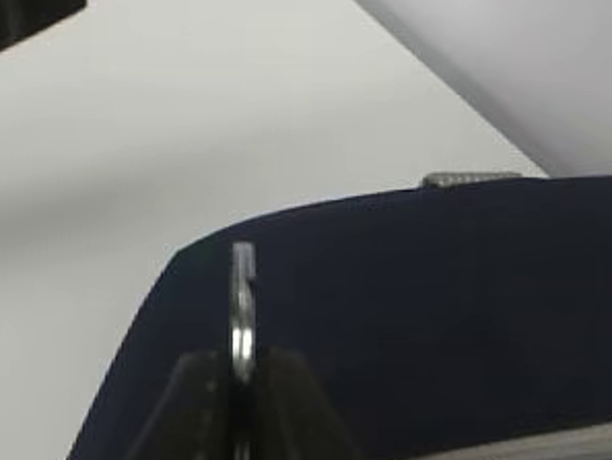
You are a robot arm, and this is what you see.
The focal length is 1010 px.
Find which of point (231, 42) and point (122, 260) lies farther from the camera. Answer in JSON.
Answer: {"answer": "point (231, 42)"}
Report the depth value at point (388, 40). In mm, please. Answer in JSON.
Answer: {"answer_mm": 669}
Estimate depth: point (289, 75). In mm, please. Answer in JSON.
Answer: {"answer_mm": 635}
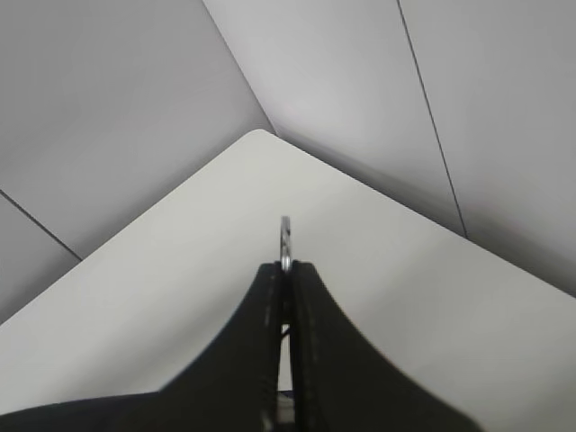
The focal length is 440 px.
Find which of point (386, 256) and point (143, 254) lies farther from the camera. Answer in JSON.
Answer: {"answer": "point (143, 254)"}
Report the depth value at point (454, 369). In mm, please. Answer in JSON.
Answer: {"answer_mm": 323}
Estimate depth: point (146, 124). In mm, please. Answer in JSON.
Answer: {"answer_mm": 684}
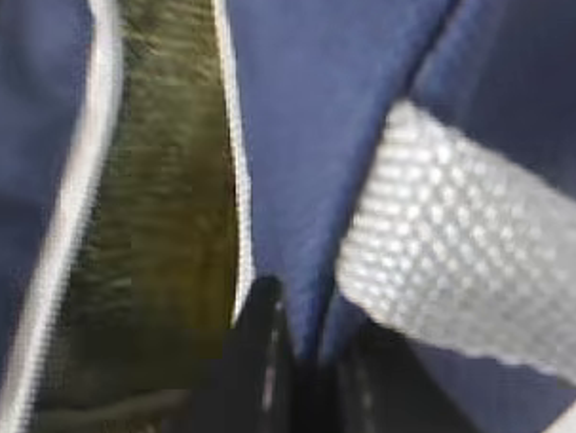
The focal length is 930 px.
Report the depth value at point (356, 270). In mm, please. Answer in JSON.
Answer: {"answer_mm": 93}
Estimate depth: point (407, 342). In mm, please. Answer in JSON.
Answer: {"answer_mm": 109}
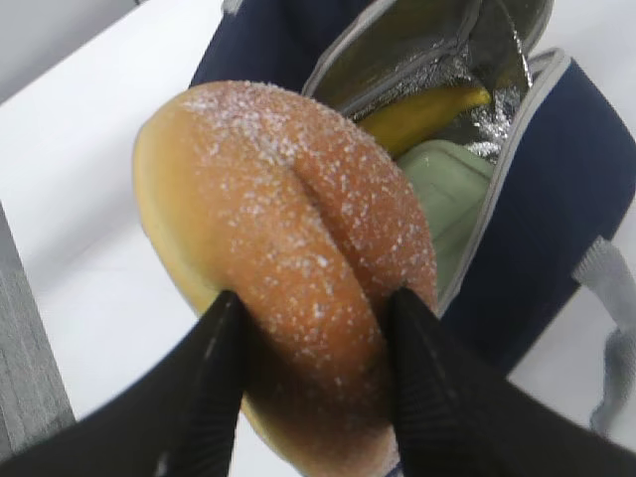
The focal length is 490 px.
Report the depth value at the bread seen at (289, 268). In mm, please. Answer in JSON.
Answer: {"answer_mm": 100}
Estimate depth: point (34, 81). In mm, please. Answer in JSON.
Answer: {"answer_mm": 620}
